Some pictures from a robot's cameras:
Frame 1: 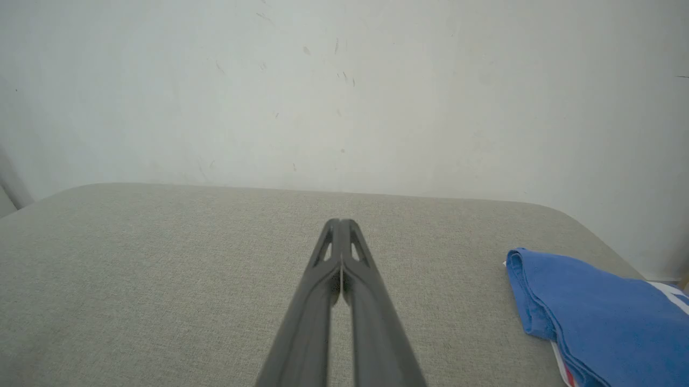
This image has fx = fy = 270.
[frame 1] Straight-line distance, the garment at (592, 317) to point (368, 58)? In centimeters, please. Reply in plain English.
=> They're about 51.1 cm apart.
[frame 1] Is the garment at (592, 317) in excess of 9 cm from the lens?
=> yes
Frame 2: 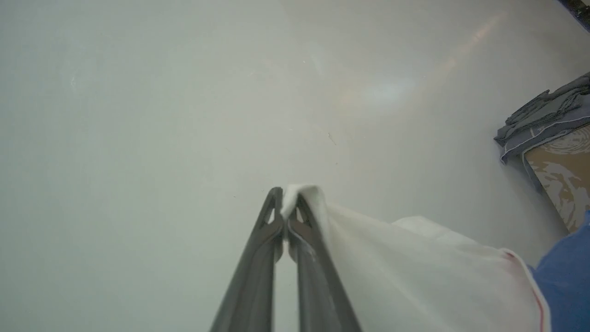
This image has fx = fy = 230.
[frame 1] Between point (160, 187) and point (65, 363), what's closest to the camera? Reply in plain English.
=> Point (65, 363) is closer.
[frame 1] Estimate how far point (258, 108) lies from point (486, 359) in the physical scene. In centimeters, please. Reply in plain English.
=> I get 60.2 cm.
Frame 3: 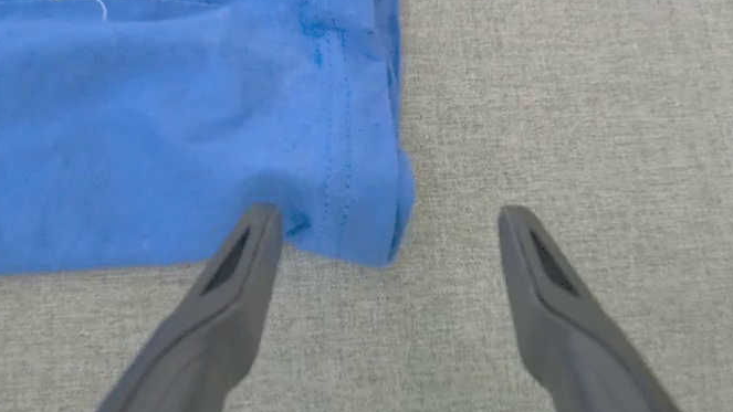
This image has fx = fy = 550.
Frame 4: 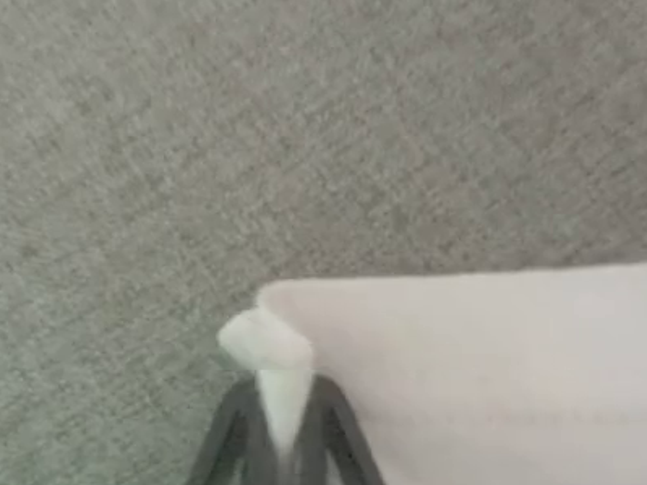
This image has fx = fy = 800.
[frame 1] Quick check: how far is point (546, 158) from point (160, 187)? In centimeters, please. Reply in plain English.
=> roughly 82.6 cm
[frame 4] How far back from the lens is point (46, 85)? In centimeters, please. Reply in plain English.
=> 12.1 cm, roughly.
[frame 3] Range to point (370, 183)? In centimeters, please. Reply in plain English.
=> Looks like 14.2 cm.
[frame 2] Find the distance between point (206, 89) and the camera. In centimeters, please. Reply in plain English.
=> It's about 58.9 cm away.
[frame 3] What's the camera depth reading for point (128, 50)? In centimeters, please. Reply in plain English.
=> About 15.7 cm.
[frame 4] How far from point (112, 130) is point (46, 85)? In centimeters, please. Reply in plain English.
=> 1.3 cm
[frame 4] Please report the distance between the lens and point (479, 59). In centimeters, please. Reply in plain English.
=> Maybe 11.7 cm.
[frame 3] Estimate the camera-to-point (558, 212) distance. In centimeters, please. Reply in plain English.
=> Roughly 15.9 cm from the viewpoint.
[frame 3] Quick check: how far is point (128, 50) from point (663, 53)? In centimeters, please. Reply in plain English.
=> It's about 16.8 cm.
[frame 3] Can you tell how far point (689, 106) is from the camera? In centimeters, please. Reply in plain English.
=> The camera is 16.8 cm from point (689, 106).
